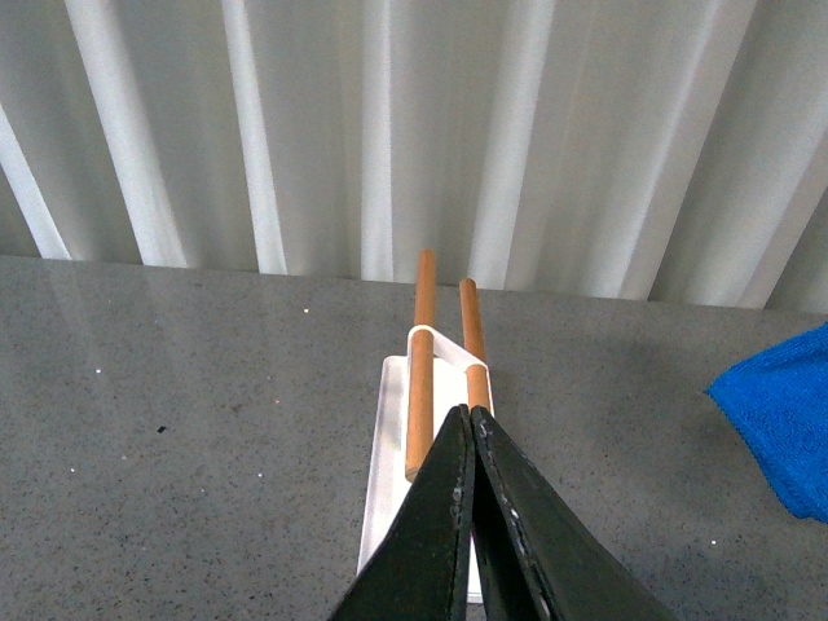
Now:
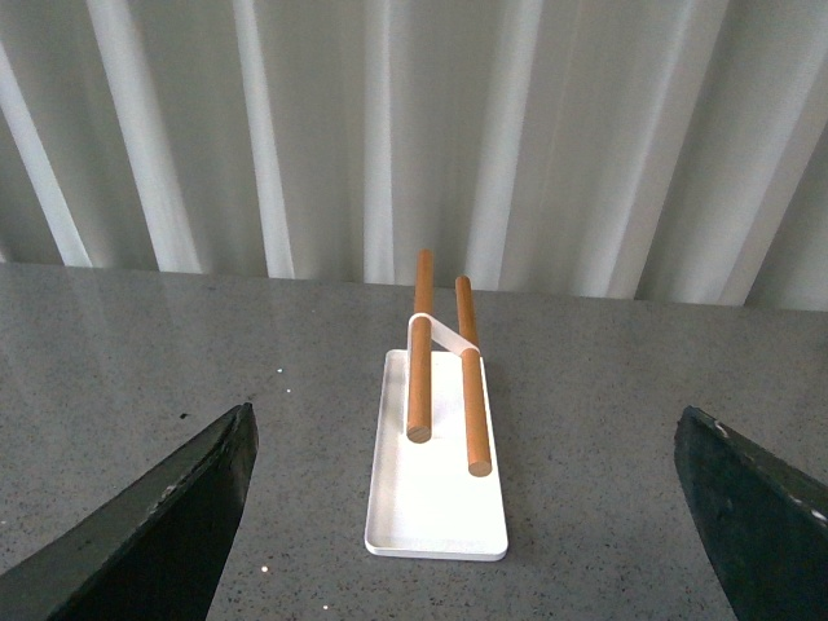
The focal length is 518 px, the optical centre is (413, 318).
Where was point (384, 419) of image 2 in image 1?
[381, 436]
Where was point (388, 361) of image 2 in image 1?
[386, 369]
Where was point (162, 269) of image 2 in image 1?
[145, 263]
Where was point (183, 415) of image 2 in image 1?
[161, 429]
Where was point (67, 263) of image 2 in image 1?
[44, 255]
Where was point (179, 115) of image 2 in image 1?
[160, 98]
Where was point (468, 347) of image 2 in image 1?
[474, 362]
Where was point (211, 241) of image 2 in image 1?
[198, 233]
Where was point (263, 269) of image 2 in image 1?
[253, 263]
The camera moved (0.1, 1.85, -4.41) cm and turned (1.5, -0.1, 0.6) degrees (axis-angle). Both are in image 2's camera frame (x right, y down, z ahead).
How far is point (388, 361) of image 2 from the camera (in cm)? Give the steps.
Match in image 1: (386, 369)
Lens distortion: small
With the camera's turn undone = (386, 369) rotated by (-1.5, 0.1, -0.6) degrees = (387, 383)
Disparity in y = 383 - 361 = 22 px
Pixels from centre = 383 - 318 = 65 px
Depth = (focal length * move down - pixels from centre * move ahead) / disparity = (518 * 1.85 - 65 * (-4.41)) / 22 = (958.3 - (-286.65)) / 22 = 1244.95 / 22 = 56.6 cm
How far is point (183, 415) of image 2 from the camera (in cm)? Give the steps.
Match in image 1: (161, 429)
Lens distortion: small
With the camera's turn undone = (161, 429) rotated by (-1.5, 0.1, -0.6) degrees = (162, 446)
Disparity in y = 446 - 415 = 31 px
Pixels from centre = 446 - 318 = 128 px
Depth = (focal length * move down - pixels from centre * move ahead) / disparity = (518 * 1.85 - 128 * (-4.41)) / 31 = (958.3 - (-564.48)) / 31 = 1522.78 / 31 = 49.1 cm
